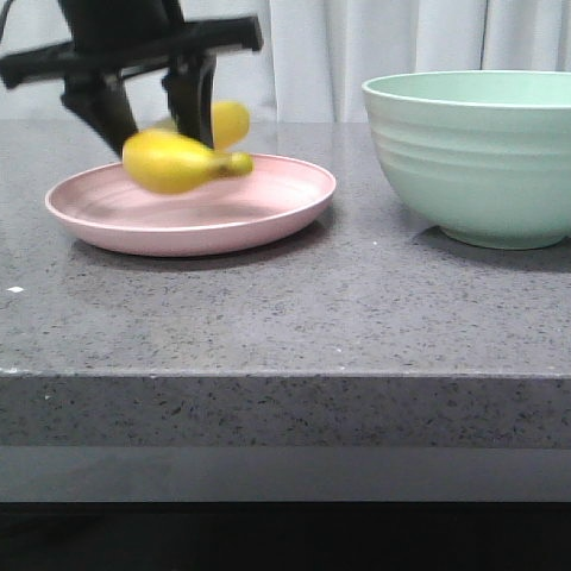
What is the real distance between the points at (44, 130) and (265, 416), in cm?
76.3
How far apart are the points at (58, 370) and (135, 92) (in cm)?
68.7
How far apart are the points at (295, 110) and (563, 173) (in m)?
0.59
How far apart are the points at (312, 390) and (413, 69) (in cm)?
67.8
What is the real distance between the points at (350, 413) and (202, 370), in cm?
6.7
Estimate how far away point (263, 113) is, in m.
0.83
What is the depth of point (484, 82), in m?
0.47
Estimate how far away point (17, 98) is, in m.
0.83
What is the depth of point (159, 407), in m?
0.26
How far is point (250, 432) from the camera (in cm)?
26.2
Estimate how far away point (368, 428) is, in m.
0.26
